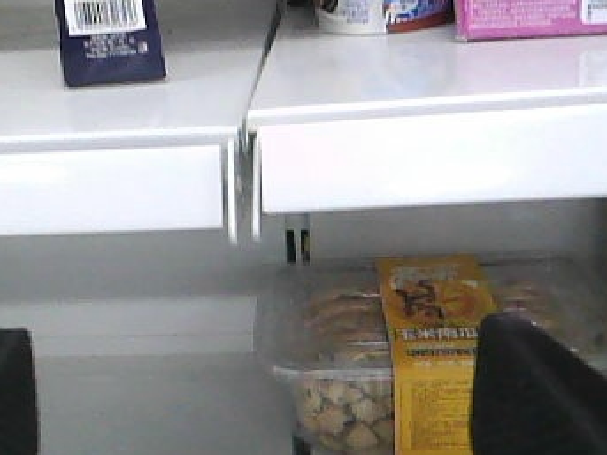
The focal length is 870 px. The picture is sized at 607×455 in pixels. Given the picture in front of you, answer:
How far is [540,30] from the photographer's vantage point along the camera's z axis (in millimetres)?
363

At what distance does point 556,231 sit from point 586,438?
2.001 feet

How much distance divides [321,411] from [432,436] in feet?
0.235

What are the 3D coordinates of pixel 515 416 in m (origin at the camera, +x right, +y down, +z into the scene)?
(0.023, 0.021, 0.100)

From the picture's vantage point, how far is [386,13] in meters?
0.408

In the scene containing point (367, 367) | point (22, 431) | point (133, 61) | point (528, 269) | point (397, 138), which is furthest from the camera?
point (528, 269)

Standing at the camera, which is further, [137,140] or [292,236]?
[292,236]

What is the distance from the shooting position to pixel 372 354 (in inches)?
21.75

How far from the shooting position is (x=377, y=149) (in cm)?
27.4

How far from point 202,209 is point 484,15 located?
0.155 meters

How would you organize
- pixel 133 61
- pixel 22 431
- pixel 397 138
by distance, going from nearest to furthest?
pixel 22 431
pixel 397 138
pixel 133 61

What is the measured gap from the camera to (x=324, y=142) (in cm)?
27.5

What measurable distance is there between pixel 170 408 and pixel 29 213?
399 millimetres

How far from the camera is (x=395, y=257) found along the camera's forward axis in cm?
68.2

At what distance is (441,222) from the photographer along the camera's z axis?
2.231 ft

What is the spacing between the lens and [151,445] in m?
0.629

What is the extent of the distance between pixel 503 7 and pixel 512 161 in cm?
11.5

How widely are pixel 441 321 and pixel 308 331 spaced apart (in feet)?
0.282

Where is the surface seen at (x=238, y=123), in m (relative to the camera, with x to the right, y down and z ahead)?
(-0.023, -0.036, 0.301)

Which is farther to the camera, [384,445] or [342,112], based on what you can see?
[384,445]

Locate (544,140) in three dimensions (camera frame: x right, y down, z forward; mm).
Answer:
(73, -27, 272)

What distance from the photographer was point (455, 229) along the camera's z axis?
2.236 feet

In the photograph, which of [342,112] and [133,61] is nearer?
[342,112]
